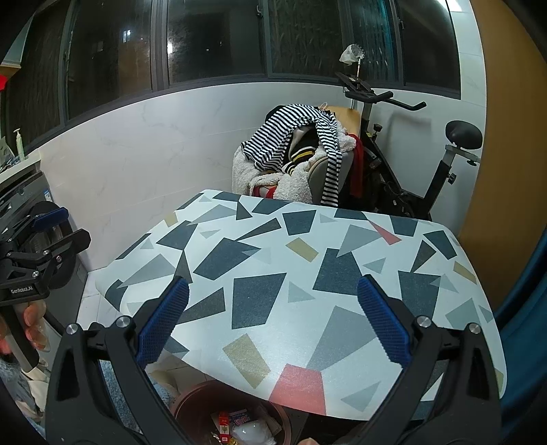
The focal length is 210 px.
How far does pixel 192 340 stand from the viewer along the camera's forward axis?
0.998ft

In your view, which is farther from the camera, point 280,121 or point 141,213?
point 141,213

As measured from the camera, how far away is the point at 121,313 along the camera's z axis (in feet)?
1.132

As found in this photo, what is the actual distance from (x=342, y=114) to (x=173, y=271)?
106.5cm

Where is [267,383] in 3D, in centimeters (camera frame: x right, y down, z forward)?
(-0.9, 24.1, 24.0)

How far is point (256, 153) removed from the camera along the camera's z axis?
3.489 ft

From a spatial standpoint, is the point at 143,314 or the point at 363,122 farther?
the point at 363,122

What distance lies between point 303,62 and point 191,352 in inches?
74.14

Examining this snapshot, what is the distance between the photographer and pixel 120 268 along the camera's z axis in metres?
0.456

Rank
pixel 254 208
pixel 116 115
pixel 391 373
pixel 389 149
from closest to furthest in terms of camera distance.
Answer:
pixel 391 373 → pixel 254 208 → pixel 116 115 → pixel 389 149

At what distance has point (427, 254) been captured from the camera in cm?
44.0

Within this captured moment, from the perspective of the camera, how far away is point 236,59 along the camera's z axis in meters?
1.120

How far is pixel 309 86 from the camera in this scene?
4.092 ft

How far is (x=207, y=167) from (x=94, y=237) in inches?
37.24

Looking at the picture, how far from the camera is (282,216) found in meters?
0.653

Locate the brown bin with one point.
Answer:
(236, 424)

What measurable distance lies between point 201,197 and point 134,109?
2.395 ft

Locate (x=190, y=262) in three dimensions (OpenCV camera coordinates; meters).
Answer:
(-0.205, 0.106, 0.485)
